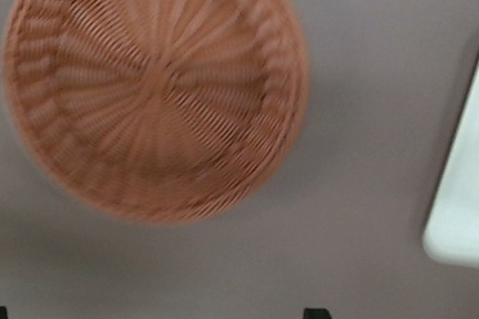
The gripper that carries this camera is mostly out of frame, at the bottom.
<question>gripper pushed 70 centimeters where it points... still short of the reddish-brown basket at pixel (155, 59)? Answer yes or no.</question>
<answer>No.</answer>
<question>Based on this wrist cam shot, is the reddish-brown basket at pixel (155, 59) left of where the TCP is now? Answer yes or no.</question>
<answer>Yes.</answer>
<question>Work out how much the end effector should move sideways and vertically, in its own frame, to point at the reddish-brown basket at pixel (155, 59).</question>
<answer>Left: 2.8 centimeters, then up: 9.1 centimeters.</answer>
